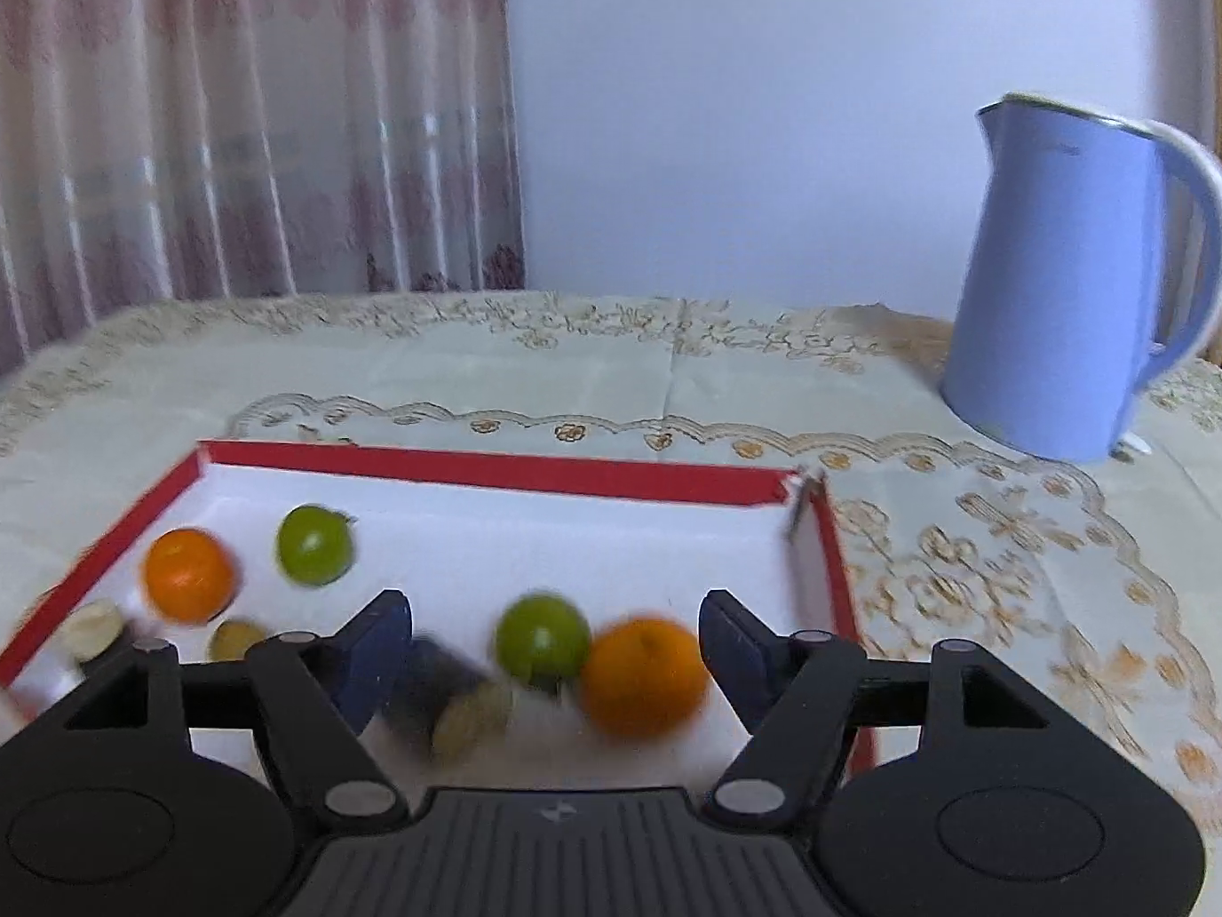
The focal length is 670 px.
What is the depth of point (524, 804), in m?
0.06
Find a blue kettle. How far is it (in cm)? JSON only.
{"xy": [1078, 280], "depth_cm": 30.0}
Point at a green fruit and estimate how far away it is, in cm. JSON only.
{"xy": [543, 640], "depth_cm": 21.6}
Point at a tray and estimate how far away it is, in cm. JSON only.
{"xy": [492, 471], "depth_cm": 30.1}
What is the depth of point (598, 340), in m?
0.51
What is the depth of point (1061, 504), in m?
0.30
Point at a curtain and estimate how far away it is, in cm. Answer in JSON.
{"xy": [163, 75], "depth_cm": 70.5}
